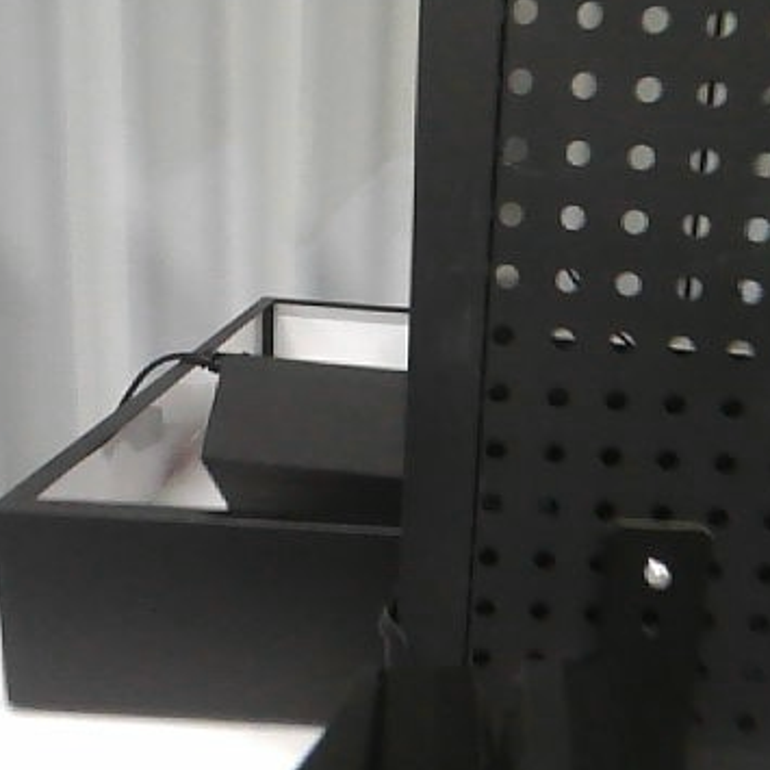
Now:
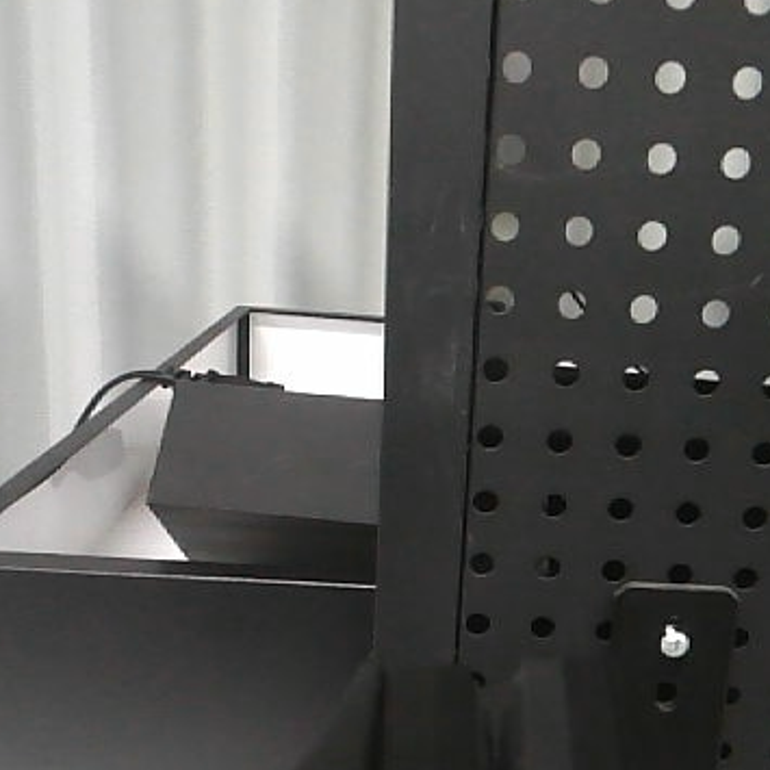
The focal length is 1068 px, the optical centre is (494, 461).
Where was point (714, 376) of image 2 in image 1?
[688, 341]
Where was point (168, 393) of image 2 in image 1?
[205, 372]
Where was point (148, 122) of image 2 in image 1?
[176, 125]
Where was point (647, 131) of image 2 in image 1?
[629, 134]
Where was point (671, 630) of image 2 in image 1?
[654, 563]
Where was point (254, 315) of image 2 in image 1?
[278, 305]
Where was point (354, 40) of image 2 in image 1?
[371, 46]
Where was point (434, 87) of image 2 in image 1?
[451, 99]
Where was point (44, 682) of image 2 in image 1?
[111, 615]
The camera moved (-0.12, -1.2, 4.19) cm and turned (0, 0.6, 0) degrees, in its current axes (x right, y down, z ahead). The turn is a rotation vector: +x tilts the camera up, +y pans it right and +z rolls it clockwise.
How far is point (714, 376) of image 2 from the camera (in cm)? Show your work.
Match in image 1: (688, 341)
Lens distortion: small
Without the rotation = (688, 341) rotated by (0, -0.6, 0) degrees = (676, 341)
Shift in x = 676 − 714 = -38 px
Pixels from centre = 676 − 494 = 182 px
Depth = (focal length × move right − pixels from centre × move ahead) ÷ shift = (1068 × (-0.12) − 182 × 4.19) ÷ (-38) = (-128.16 − 762.58) ÷ (-38) = -890.74 ÷ (-38) = 23.4 cm
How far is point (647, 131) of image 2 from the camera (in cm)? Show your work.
Match in image 1: (629, 134)
Lens distortion: small
Without the rotation = (629, 134) rotated by (0, -0.6, 0) degrees = (618, 134)
Shift in x = 618 − 647 = -29 px
Pixels from centre = 618 − 494 = 124 px
Depth = (focal length × move right − pixels from centre × move ahead) ÷ shift = (1068 × (-0.12) − 124 × 4.19) ÷ (-29) = (-128.16 − 519.56) ÷ (-29) = -647.72 ÷ (-29) = 22.3 cm
